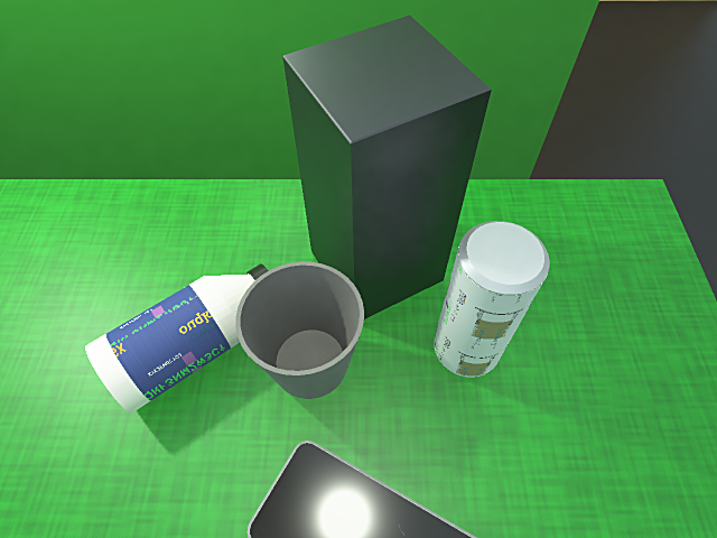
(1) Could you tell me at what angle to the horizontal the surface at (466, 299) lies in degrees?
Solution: 90
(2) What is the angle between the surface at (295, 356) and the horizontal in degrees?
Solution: 0
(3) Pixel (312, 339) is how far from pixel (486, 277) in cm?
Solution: 17.3
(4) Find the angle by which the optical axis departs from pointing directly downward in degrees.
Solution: 33
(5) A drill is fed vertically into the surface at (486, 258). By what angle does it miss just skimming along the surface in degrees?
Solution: 90
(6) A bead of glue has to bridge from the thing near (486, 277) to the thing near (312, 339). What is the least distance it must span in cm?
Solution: 5.7
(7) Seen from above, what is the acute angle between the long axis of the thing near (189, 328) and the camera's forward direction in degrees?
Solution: 52
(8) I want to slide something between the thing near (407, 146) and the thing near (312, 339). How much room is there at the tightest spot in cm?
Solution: 0.7
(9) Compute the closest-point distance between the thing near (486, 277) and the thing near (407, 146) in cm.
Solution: 3.6
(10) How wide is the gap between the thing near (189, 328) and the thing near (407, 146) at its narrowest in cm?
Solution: 4.6
